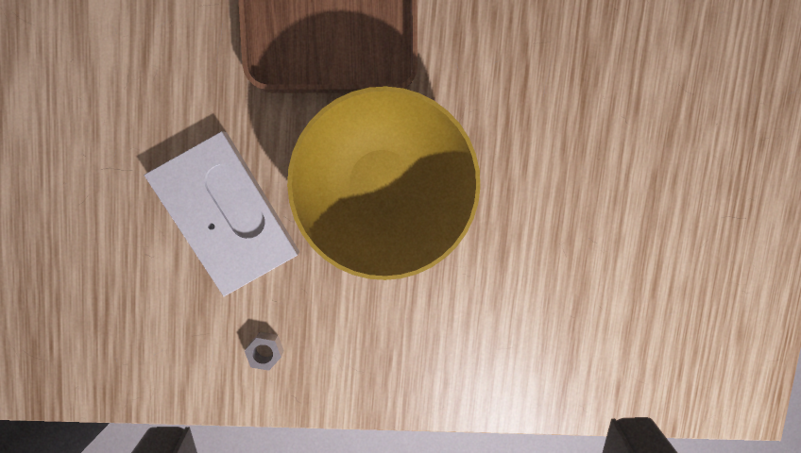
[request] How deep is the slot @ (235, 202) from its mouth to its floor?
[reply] 0.2 in.
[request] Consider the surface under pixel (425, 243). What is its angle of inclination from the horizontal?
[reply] 63°.
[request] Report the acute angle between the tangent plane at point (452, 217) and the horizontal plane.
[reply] 67°.
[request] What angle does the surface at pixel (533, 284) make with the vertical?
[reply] 90°.
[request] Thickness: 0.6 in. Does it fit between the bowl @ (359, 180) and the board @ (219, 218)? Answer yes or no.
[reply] Yes.
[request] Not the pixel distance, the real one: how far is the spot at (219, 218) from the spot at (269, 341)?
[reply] 4.1 in.
